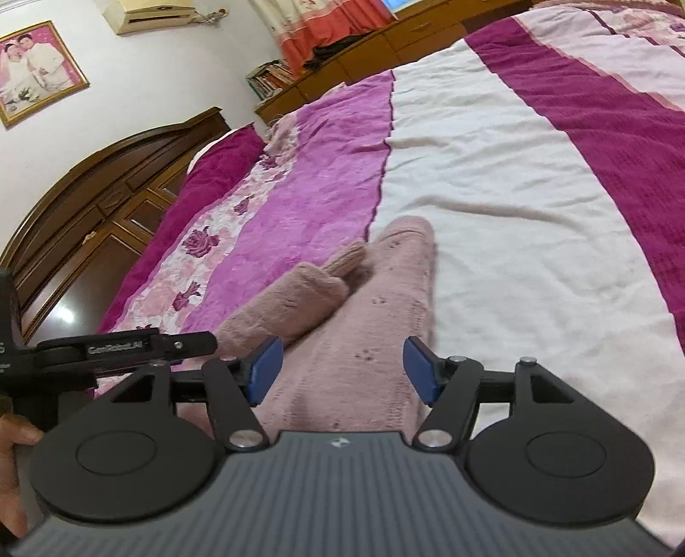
pixel (418, 122) z distance from camera	62.0 cm.
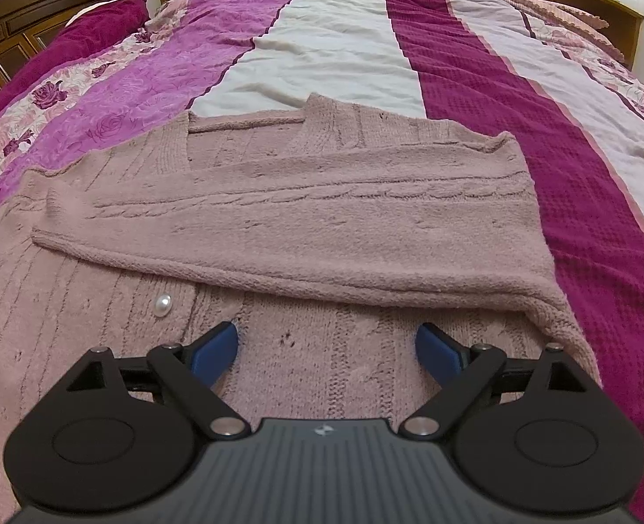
pixel (304, 189) z distance from camera	21.9 cm.
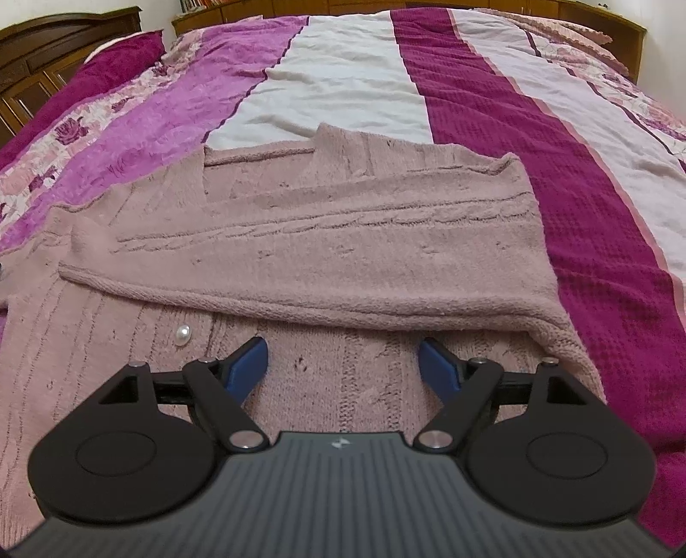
pixel (536, 328) z distance from camera	13.4 cm.
